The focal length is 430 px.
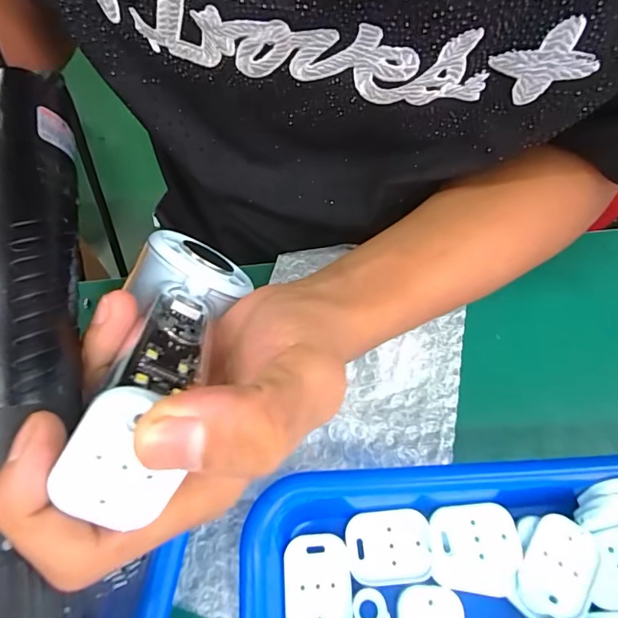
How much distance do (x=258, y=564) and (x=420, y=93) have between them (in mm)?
215

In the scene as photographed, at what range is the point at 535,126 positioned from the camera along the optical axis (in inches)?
7.94

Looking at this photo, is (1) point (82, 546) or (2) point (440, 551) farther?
(2) point (440, 551)

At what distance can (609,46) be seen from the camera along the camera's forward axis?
162 millimetres

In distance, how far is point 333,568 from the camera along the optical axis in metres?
0.20

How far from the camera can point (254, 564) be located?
0.598ft

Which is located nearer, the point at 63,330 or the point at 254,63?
the point at 63,330

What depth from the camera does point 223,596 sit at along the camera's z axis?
198 millimetres

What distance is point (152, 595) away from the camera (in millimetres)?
174

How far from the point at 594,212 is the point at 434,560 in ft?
0.69

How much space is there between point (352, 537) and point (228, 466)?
13.1 cm

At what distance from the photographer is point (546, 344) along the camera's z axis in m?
0.29

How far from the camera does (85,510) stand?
0.369ft

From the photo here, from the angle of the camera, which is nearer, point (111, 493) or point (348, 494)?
point (111, 493)

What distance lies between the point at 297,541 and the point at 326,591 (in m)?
0.02

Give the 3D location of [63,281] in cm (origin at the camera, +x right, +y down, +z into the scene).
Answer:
(-8.8, -1.0, 15.4)

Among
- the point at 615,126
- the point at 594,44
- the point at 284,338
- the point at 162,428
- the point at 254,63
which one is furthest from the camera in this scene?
the point at 615,126

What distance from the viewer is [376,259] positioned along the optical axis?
202 mm

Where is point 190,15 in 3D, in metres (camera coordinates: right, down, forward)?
(-0.050, -0.123, 0.182)

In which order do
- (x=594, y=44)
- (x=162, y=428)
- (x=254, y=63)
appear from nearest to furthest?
(x=162, y=428)
(x=594, y=44)
(x=254, y=63)

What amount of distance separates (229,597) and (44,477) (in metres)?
0.13

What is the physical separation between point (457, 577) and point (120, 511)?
0.520 feet

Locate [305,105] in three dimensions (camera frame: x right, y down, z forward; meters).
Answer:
(-0.002, -0.102, 0.216)
